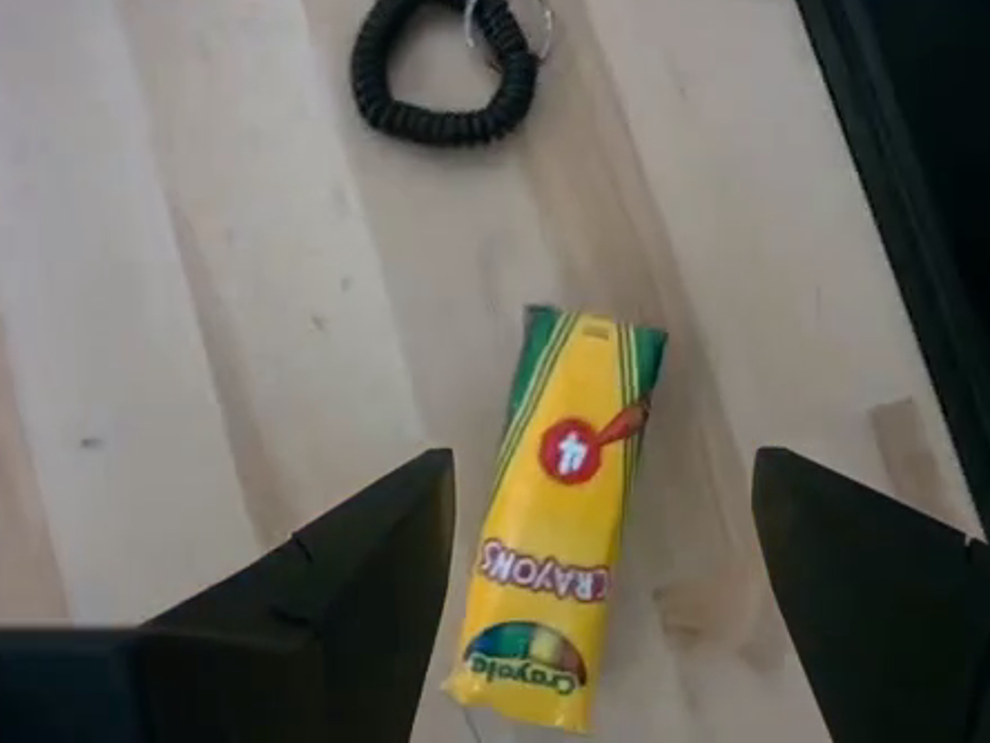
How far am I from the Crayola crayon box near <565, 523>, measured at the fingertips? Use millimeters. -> About 60mm.
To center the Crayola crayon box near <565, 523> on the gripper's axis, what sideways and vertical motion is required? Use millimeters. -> 5mm left and 39mm down.
